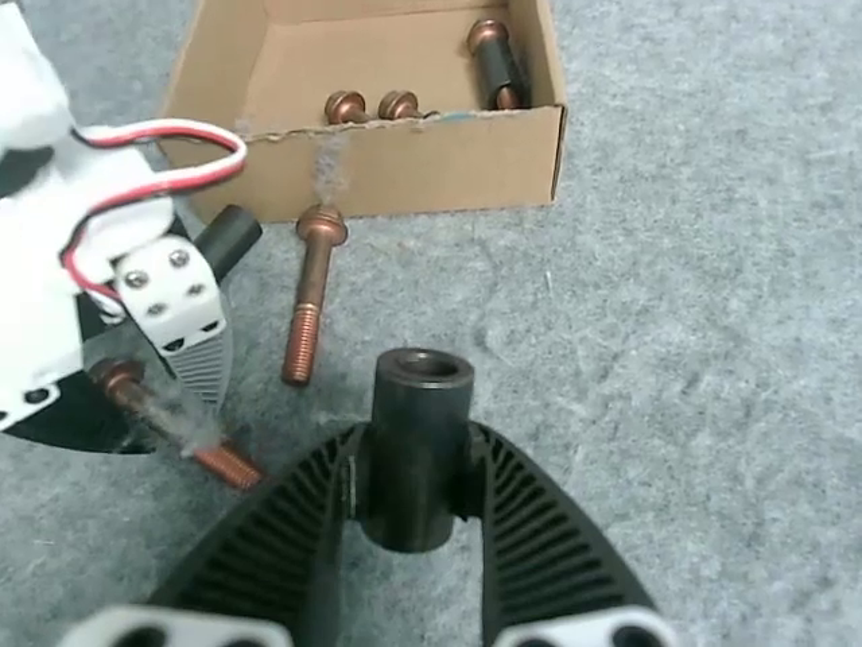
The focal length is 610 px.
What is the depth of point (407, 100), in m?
0.27
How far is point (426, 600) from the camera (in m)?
0.18
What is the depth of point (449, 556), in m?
0.18
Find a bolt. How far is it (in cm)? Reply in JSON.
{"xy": [321, 228], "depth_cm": 24.3}
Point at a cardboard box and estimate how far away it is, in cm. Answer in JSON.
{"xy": [261, 64], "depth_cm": 32.2}
